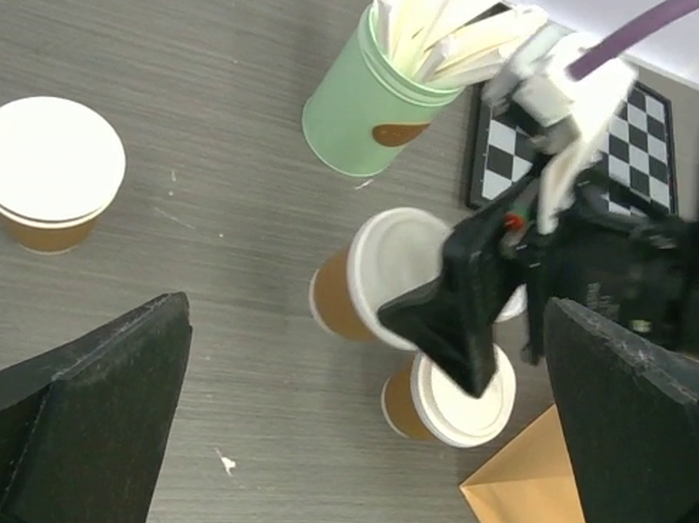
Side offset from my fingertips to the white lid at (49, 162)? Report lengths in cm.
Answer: 20.7 centimeters to the left
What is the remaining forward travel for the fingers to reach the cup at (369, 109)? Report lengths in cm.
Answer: Roughly 34.6 centimeters
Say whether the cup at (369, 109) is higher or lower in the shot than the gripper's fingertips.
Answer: Higher
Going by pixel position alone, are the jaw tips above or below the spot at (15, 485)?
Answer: Above
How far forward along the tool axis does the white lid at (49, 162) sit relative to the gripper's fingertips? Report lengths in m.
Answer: Roughly 0.208 meters
